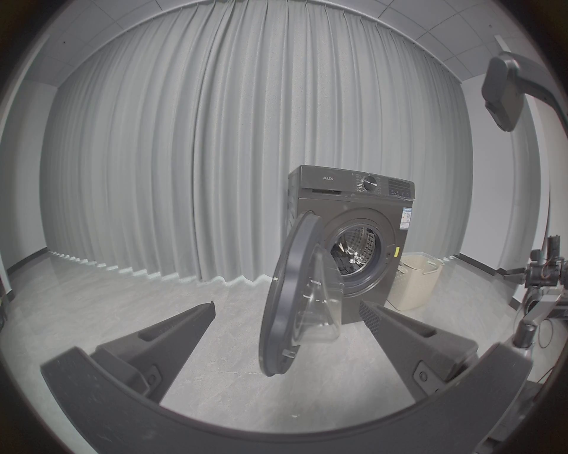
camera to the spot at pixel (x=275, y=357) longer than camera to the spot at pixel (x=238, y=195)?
no
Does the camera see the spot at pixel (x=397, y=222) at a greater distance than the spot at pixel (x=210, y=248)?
no
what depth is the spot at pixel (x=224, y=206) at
From where the picture was taken, the spot at pixel (x=224, y=206) is about 1055 millimeters away.
